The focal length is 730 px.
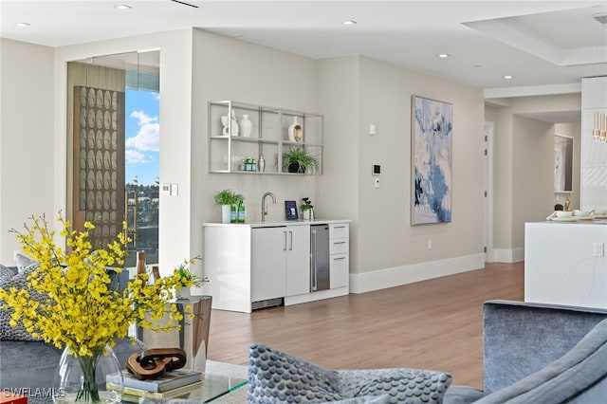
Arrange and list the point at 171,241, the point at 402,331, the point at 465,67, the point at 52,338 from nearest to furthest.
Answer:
the point at 52,338, the point at 402,331, the point at 171,241, the point at 465,67

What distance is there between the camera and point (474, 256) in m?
10.9

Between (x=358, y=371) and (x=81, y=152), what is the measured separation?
274 inches

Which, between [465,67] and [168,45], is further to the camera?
[465,67]

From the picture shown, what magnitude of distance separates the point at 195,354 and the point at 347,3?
3.35 meters

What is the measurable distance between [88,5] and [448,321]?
4.18 m

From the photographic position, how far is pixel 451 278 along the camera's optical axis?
975cm

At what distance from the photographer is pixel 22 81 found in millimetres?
7840

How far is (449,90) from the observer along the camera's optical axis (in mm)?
10328

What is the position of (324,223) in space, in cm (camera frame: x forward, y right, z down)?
(790, 23, 23)

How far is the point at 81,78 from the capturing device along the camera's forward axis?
805cm

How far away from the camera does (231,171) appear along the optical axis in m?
7.21

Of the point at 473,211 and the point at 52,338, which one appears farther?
the point at 473,211

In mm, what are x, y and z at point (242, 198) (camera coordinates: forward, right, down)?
(7348, -617, -33)

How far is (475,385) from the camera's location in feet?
14.3

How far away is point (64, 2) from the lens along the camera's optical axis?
6.12 meters

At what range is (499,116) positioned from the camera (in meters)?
12.2

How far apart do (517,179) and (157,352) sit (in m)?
10.4

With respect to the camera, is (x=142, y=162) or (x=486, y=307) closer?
(x=486, y=307)

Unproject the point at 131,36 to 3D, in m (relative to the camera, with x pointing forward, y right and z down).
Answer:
(7.54, -1.78, -1.71)

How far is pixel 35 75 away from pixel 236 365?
4695 millimetres

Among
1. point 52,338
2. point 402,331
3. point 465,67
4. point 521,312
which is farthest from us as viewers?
point 465,67

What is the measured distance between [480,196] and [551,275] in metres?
5.20
